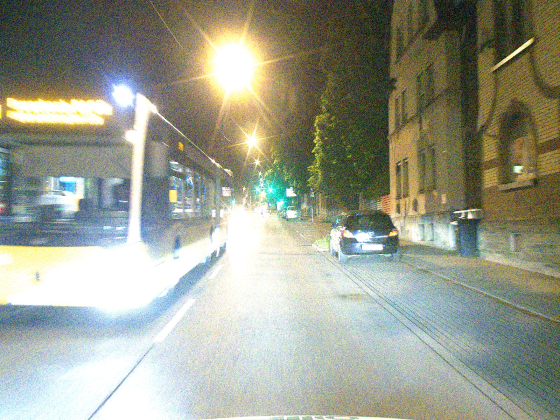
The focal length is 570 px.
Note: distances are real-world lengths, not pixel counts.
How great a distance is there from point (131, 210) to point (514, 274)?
824 centimetres

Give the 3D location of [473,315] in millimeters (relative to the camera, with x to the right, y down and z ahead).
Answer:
(2828, 1464, 8245)

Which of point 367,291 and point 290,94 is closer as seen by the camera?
point 367,291

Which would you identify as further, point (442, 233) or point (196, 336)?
point (442, 233)

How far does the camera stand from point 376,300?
9.77m

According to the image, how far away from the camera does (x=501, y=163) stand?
48.5 ft

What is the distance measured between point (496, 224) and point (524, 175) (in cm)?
157

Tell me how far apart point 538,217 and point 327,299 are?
5.79m

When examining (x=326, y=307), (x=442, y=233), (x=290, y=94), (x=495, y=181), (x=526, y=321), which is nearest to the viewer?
(x=526, y=321)

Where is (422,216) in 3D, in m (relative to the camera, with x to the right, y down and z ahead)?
(5.59, 0.24, 22.07)

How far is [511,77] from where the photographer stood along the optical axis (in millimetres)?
14037

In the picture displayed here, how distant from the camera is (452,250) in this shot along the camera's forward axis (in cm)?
1877

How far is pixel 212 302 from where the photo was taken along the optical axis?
374 inches

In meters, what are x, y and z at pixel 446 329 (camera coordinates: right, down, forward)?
(2.19, 1.50, 7.42)

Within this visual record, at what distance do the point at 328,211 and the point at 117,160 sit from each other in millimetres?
50880

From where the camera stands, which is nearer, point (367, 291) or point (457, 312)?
point (457, 312)

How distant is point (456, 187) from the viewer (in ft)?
62.1

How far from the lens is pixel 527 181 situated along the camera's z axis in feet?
42.9

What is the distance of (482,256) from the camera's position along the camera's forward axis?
15869 millimetres

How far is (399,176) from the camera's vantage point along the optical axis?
26674 millimetres

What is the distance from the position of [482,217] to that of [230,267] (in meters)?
7.43

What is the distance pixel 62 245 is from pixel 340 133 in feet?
50.8

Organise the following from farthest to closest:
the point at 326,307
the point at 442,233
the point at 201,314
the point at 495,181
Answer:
1. the point at 442,233
2. the point at 495,181
3. the point at 326,307
4. the point at 201,314
